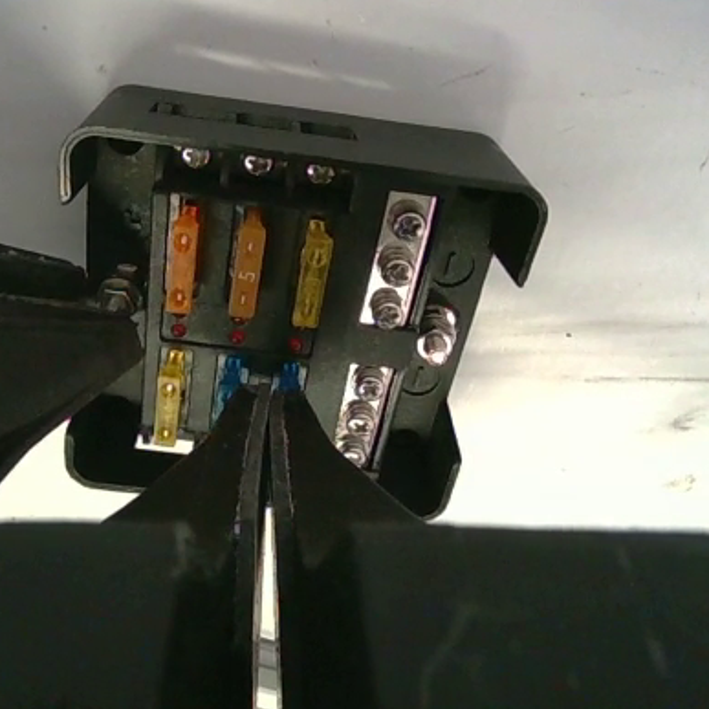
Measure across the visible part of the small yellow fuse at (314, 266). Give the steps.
Actual size: about 2.2 cm
Opposite edges: (304, 326), (322, 221)
Size in pixels = sqrt((322 - 304)^2 + (326 - 221)^2) = 107 px
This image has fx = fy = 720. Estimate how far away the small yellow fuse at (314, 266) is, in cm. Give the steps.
Distance from the camera = focal length * actual size / size in pixels = 720 * 2.2 / 107 = 14.8 cm
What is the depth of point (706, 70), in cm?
14.9
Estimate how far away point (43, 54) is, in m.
0.149
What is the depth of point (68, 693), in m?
0.029
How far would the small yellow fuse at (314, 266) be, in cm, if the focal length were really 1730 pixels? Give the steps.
Distance from the camera = focal length * actual size / size in pixels = 1730 * 2.2 / 107 = 35.6 cm
